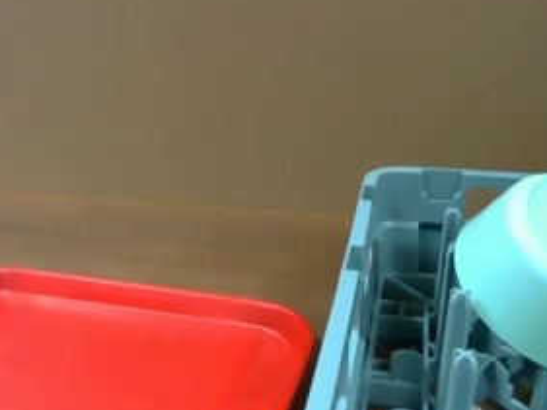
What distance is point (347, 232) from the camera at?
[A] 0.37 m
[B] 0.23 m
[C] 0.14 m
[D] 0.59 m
[D]
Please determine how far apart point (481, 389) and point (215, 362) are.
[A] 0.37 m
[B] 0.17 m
[B]
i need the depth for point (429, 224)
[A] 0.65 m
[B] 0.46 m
[B]
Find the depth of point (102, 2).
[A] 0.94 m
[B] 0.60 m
[B]
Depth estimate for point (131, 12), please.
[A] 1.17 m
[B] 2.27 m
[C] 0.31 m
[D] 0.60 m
[D]
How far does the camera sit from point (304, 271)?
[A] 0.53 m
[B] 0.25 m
[A]
